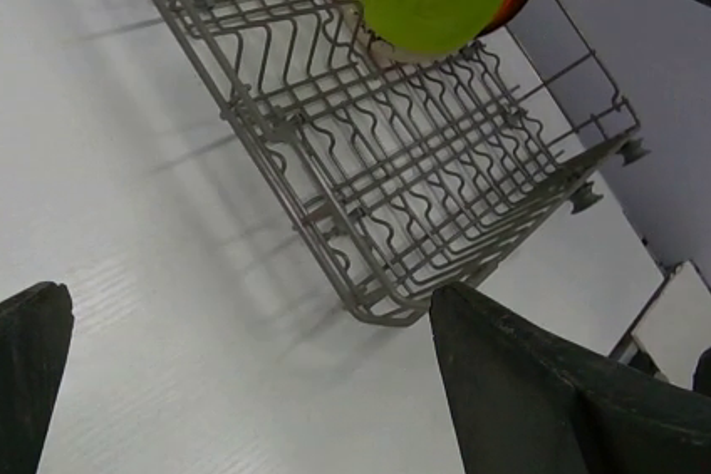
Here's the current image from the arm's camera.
### How much further along its pointing direction must the tool tip go to reach the level of the dish rack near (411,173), in cm? Roughly is fine.
30cm

### Compared with the jaws, is the dish rack on the left or the right?
right

